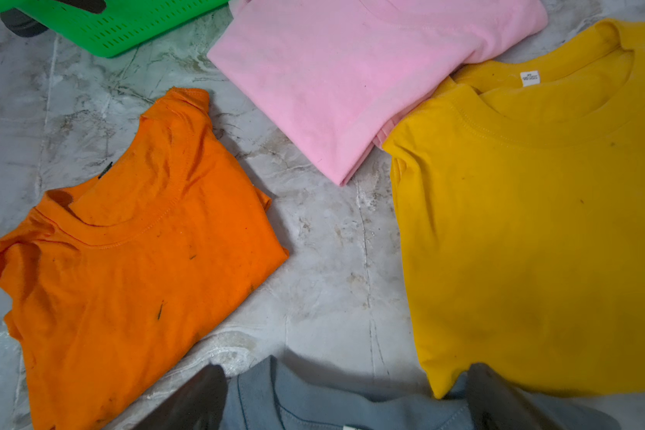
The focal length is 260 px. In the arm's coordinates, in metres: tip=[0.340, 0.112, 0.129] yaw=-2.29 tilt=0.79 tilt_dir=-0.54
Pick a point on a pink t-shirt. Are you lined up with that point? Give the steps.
Pink t-shirt: pixel (336, 66)
Going straight down, the gripper lands at: (373, 346)
Error right in the image ≈ -0.030 m
Error up in the image ≈ 0.237 m
Image right, in the arm's axes = (cos(yaw), sin(yaw)) = (cos(-2.29), sin(-2.29)) = (-0.659, -0.752)
Image up, in the arm's axes = (-sin(yaw), cos(yaw)) = (0.752, -0.659)
Move = error right * image right + error up * image up = -0.030 * (-0.659, -0.752) + 0.237 * (0.752, -0.659) = (0.198, -0.134) m
Target = tip + move = (0.340, 0.112) + (0.198, -0.134) = (0.538, -0.022) m
Distance to move = sqrt(0.198^2 + (-0.134)^2) = 0.239 m
Lined up (within 0.02 m)? 0.239 >= 0.02, so no
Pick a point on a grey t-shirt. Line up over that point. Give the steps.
Grey t-shirt: pixel (284, 417)
Going straight down, the gripper lands at: (373, 346)
Error right in the image ≈ -0.060 m
Error up in the image ≈ -0.043 m
Image right, in the arm's axes = (cos(yaw), sin(yaw)) = (cos(-2.29), sin(-2.29)) = (-0.659, -0.752)
Image up, in the arm's axes = (-sin(yaw), cos(yaw)) = (0.752, -0.659)
Move = error right * image right + error up * image up = -0.060 * (-0.659, -0.752) + (-0.043) * (0.752, -0.659) = (0.007, 0.073) m
Target = tip + move = (0.340, 0.112) + (0.007, 0.073) = (0.347, 0.185) m
Distance to move = sqrt(0.007^2 + 0.073^2) = 0.073 m
Lined up already (within 0.02 m)? 0.073 >= 0.02, so no
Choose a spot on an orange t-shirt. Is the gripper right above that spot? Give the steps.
Orange t-shirt: pixel (141, 252)
Going straight down, the gripper lands at: (373, 346)
Error right in the image ≈ -0.214 m
Error up in the image ≈ 0.071 m
Image right, in the arm's axes = (cos(yaw), sin(yaw)) = (cos(-2.29), sin(-2.29)) = (-0.659, -0.752)
Image up, in the arm's axes = (-sin(yaw), cos(yaw)) = (0.752, -0.659)
Move = error right * image right + error up * image up = -0.214 * (-0.659, -0.752) + 0.071 * (0.752, -0.659) = (0.194, 0.114) m
Target = tip + move = (0.340, 0.112) + (0.194, 0.114) = (0.534, 0.226) m
Distance to move = sqrt(0.194^2 + 0.114^2) = 0.225 m
Lined up (within 0.02 m)? 0.225 >= 0.02, so no
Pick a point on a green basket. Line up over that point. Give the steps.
Green basket: pixel (110, 32)
Going straight down, the gripper lands at: (373, 346)
Error right in the image ≈ -0.304 m
Error up in the image ≈ 0.318 m
Image right, in the arm's axes = (cos(yaw), sin(yaw)) = (cos(-2.29), sin(-2.29)) = (-0.659, -0.752)
Image up, in the arm's axes = (-sin(yaw), cos(yaw)) = (0.752, -0.659)
Move = error right * image right + error up * image up = -0.304 * (-0.659, -0.752) + 0.318 * (0.752, -0.659) = (0.439, 0.019) m
Target = tip + move = (0.340, 0.112) + (0.439, 0.019) = (0.779, 0.131) m
Distance to move = sqrt(0.439^2 + 0.019^2) = 0.439 m
Lined up already (within 0.02 m)? 0.439 >= 0.02, so no
